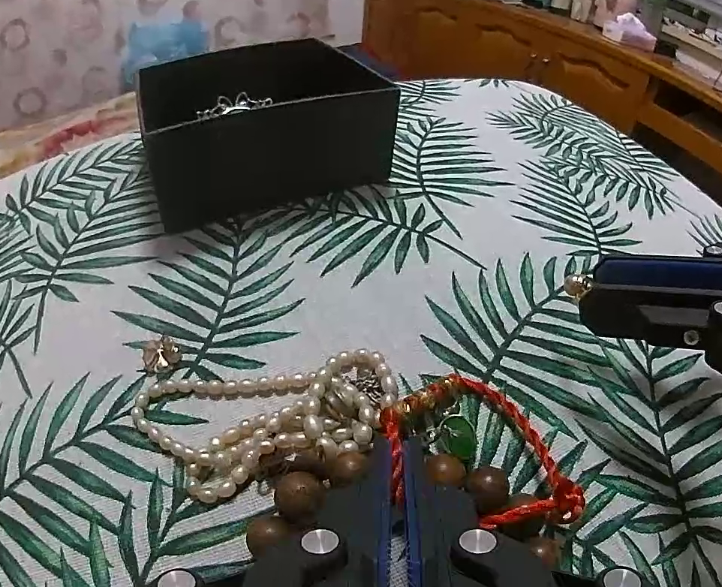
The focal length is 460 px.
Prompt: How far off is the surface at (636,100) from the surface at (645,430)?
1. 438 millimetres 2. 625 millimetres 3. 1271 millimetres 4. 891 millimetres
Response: 3

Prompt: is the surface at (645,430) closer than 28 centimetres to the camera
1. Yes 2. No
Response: 1

